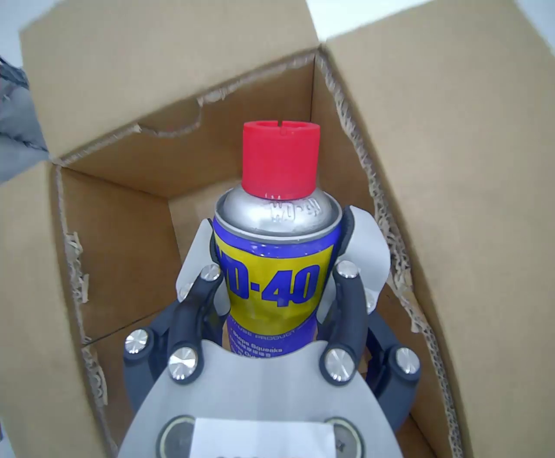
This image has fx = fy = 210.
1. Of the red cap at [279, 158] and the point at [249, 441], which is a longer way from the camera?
The red cap at [279, 158].
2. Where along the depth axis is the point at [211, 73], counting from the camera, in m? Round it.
0.14m.
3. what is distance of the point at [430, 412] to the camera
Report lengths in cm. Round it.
13cm.
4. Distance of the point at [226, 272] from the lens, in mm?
98mm.
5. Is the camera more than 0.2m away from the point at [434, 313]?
Nope.
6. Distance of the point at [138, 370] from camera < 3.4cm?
Nope.
